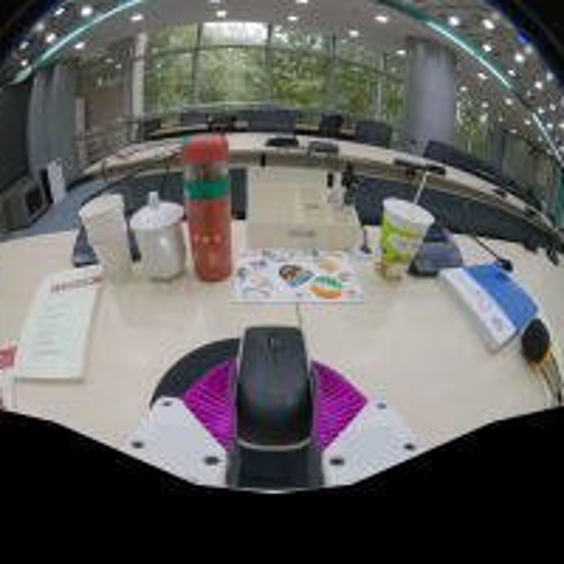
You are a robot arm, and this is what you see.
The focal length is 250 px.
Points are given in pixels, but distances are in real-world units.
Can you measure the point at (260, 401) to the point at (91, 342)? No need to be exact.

1 ft

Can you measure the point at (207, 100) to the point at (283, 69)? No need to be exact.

5 ft

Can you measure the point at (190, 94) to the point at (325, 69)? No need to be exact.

9 ft

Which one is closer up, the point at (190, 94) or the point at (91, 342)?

the point at (91, 342)

